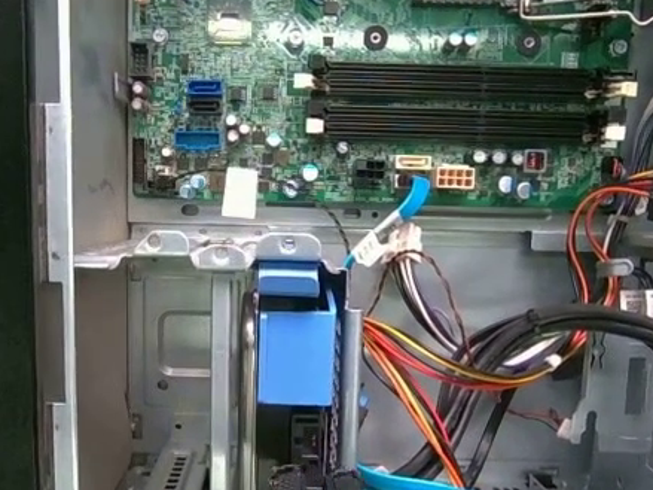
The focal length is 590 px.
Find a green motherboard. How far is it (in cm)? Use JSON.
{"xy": [344, 58], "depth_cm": 28.8}
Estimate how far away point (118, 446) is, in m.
0.28
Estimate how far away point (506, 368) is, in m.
0.27
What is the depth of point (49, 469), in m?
0.15
